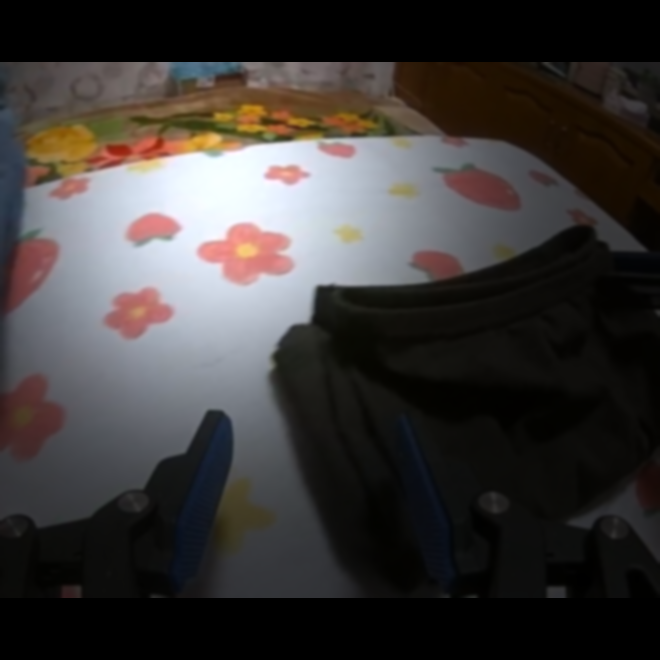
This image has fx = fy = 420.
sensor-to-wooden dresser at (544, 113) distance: 112.4 centimetres
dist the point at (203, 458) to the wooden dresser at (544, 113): 146.4 centimetres
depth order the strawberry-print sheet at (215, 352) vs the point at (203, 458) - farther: The strawberry-print sheet at (215, 352)
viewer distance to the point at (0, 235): 13.4 centimetres
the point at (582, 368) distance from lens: 16.3 centimetres
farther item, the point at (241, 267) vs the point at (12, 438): The point at (241, 267)
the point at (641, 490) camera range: 14.5 centimetres
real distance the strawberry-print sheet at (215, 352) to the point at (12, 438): 9.5 centimetres
